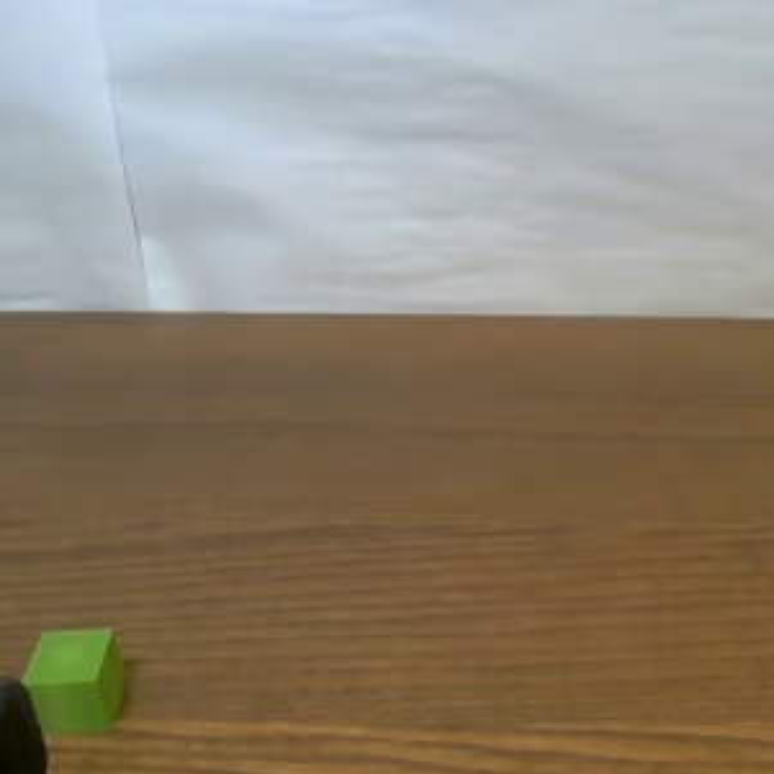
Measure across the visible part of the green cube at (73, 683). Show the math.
Real size: about 3.7 cm
Edges: (73, 631), (73, 734)
Apparent size = 734 - 631 = 103 px
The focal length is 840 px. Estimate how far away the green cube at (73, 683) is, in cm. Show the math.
Depth = focal length * real size / apparent size = 840 * 3.7 / 103 = 30.2 cm
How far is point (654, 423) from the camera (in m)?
0.500
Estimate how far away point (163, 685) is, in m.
0.325
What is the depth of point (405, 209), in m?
0.590
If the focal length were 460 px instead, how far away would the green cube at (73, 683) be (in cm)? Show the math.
Depth = focal length * real size / apparent size = 460 * 3.7 / 103 = 16.5 cm
